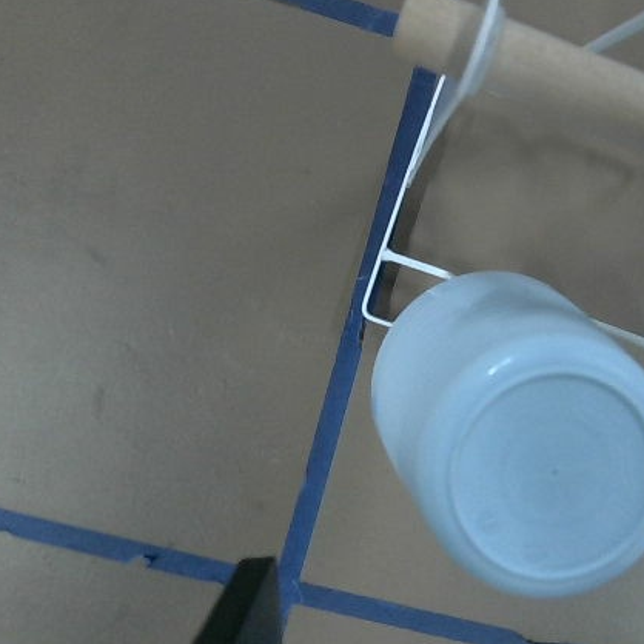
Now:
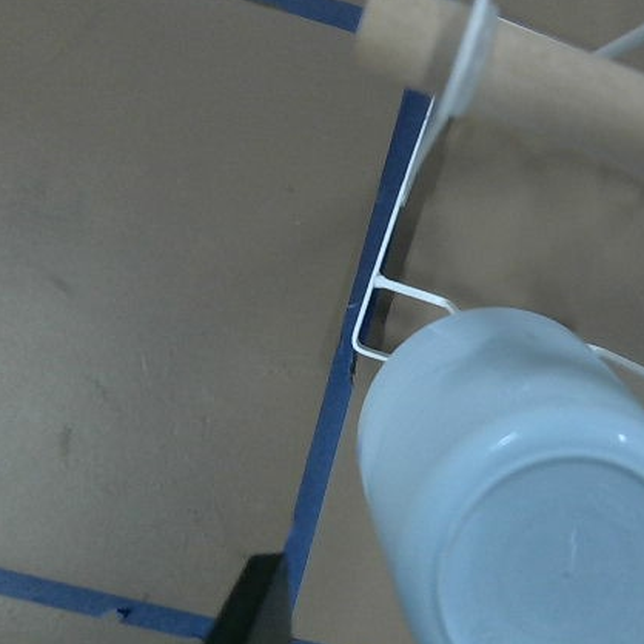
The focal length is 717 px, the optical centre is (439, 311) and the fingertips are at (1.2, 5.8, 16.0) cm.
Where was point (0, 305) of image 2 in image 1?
[40, 275]
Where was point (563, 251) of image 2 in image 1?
[553, 230]
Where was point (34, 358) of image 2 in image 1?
[71, 323]
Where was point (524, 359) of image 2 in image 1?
[518, 305]
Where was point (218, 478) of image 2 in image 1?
[238, 435]
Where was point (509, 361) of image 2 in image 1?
[505, 306]
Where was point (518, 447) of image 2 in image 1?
[515, 366]
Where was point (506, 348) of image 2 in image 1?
[503, 298]
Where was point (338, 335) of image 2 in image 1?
[348, 304]
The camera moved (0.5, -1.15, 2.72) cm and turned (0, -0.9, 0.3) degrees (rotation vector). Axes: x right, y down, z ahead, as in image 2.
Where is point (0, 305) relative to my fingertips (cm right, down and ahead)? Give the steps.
Match in image 1: (40, 275)
Lens distortion: small
Without the rotation = (40, 275) rotated by (0, 0.9, -0.3) degrees = (54, 277)
Parallax in x = 54 − 0 = 54 px
Pixels from centre = 54 − 439 = -385 px
Depth = (focal length × move right − pixels from centre × move ahead) ÷ parallax = (717 × 0.5 − (-385) × 2.72) ÷ 54 = (358.5 − (-1047.2)) ÷ 54 = 1405.7 ÷ 54 = 26.0 cm
Right of the camera = (x − centre x) × depth ÷ focal length = (0 − 439) × 26.0 ÷ 717 = -15.9 cm
Down from the camera = (y − centre y) × depth ÷ focal length = (305 − 311) × 26.0 ÷ 717 = -0.2 cm
Offset = (right, down, depth) − fingertips = (-15.9, -0.2, 26.0) − (1.2, 5.8, 16.0) = (-17.1, -6.0, 10.0) cm
Between the fingers? no
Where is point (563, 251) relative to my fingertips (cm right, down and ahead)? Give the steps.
Match in image 1: (553, 230)
Lens distortion: small
Without the rotation = (553, 230) rotated by (0, 0.9, -0.3) degrees = (564, 229)
Parallax in y = 229 − 251 = -22 px
Pixels from centre = 229 − 311 = -82 px
Depth = (focal length × move down − pixels from centre × move ahead) ÷ parallax = (717 × (-1.15) − (-82) × 2.72) ÷ (-22) = (-824.55 − (-223.04)) ÷ (-22) = -601.51 ÷ (-22) = 27.3 cm
Right of the camera = (x − centre x) × depth ÷ focal length = (563 − 439) × 27.3 ÷ 717 = 4.7 cm
Down from the camera = (y − centre y) × depth ÷ focal length = (251 − 311) × 27.3 ÷ 717 = -2.3 cm
Offset = (right, down, depth) − fingertips = (4.7, -2.3, 27.3) − (1.2, 5.8, 16.0) = (3.5, -8.1, 11.3) cm
Between the fingers? no
